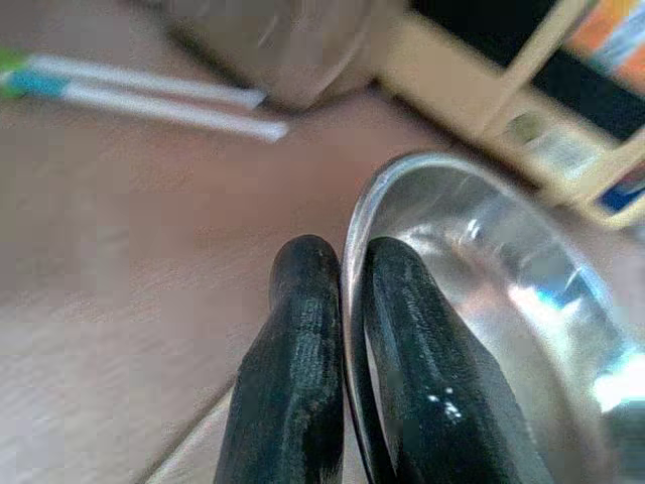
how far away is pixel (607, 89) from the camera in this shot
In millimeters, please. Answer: 242 millimeters
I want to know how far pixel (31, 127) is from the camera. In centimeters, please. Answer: 15.9 centimeters
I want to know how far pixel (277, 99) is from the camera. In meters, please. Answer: 0.228 meters
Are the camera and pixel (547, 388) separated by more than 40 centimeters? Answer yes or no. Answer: no
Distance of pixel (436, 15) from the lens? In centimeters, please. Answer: 26.4 centimeters
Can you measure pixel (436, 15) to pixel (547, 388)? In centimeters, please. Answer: 23.0 centimeters
